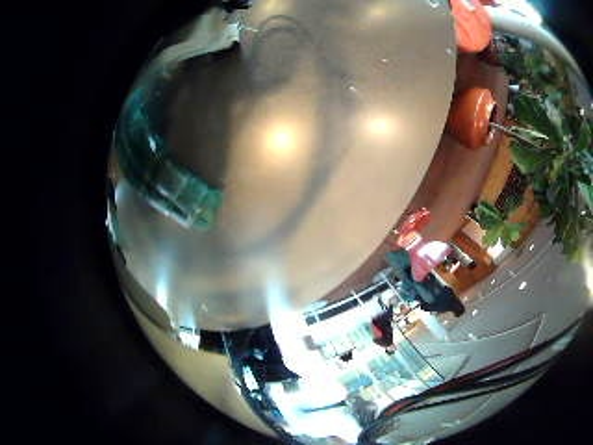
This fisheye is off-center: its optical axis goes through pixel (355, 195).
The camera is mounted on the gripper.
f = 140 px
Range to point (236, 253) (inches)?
3.5 inches.
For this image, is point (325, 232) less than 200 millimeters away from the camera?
Yes.
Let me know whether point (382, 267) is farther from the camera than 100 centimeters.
Yes.
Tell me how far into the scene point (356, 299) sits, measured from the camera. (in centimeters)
269.0 centimeters.
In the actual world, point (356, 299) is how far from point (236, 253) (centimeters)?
346.7 centimeters.
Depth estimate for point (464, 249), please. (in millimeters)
5436 millimeters.
